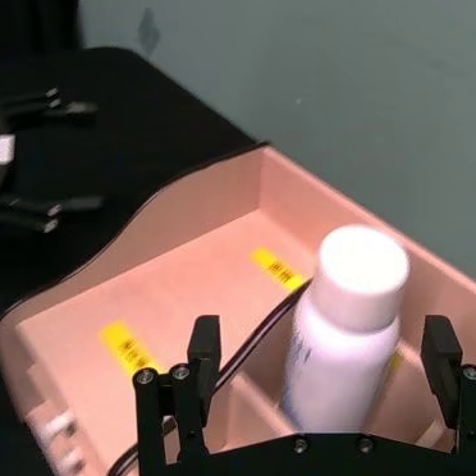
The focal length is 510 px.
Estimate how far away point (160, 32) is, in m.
0.742
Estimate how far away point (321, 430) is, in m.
0.222
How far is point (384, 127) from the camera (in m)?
0.477
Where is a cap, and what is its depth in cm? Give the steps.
Position in the image: (357, 289)
Edges: (347, 327), (372, 228)
Apparent size = √((372 − 347)² + (327 − 228)²) = 102 px
Physical size ≈ 3.9 cm
Distance from the camera = focal length × physical size / apparent size = 510 × 3.9 / 102 = 19.5 cm
